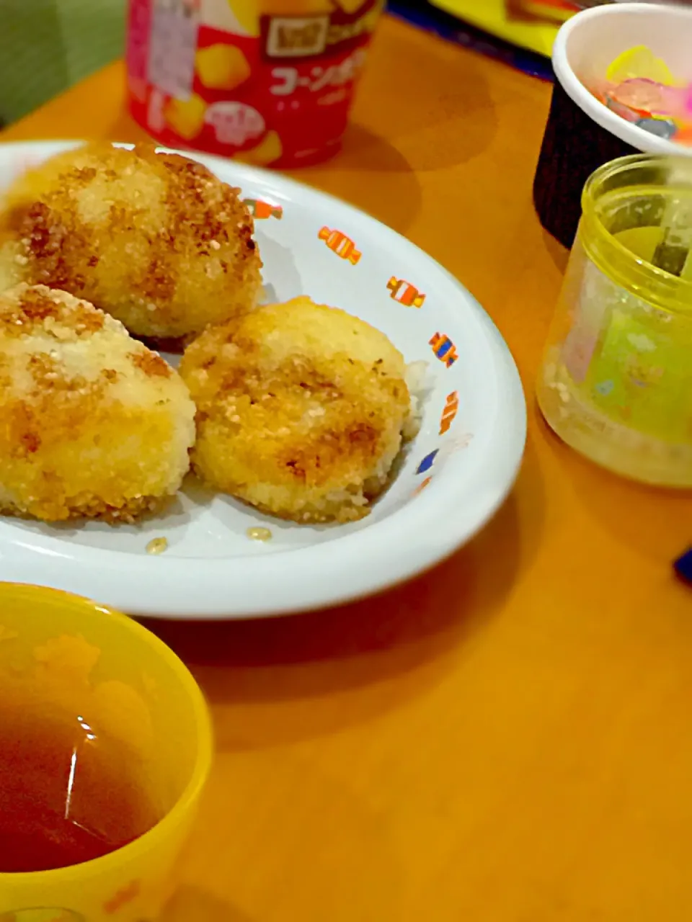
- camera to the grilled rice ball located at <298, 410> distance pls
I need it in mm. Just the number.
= 424
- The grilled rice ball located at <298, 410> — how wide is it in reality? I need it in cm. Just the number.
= 6.1
